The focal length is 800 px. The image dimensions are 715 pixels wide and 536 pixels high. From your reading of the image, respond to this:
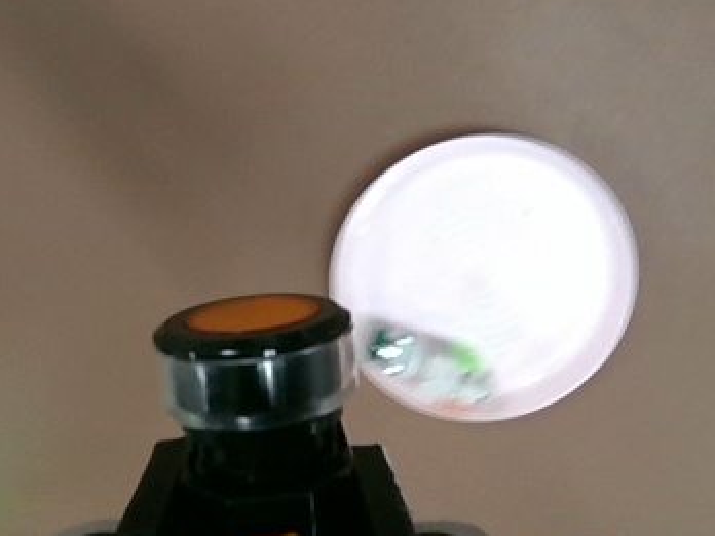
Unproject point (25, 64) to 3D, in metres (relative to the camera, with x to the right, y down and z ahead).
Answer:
(-0.211, -0.129, 0.486)

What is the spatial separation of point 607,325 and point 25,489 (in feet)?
1.374

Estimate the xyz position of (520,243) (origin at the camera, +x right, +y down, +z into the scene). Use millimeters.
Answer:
(102, -16, 507)

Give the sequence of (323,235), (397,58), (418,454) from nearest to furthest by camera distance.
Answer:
(397,58), (323,235), (418,454)

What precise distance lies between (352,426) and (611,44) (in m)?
0.297

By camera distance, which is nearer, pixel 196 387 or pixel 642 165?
pixel 196 387

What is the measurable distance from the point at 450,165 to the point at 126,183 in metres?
0.208

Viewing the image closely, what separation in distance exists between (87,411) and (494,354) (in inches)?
11.06

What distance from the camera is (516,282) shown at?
514mm

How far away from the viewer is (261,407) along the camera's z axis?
0.134 meters

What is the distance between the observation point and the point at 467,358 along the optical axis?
522mm

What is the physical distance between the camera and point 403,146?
494mm

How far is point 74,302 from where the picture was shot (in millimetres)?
532

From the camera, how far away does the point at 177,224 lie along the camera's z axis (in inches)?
20.21

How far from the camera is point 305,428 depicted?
13.9 centimetres

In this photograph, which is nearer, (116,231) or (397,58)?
(397,58)

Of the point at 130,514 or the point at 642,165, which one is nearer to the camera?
the point at 130,514

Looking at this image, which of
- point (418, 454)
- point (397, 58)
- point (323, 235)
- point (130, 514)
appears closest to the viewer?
point (130, 514)

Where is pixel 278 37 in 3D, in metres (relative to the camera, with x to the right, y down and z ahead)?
(-0.049, -0.141, 0.477)

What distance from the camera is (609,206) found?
19.40 inches

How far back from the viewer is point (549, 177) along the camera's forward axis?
49.2cm

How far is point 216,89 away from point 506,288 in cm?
22.3

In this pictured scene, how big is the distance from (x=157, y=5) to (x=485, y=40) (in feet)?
0.664
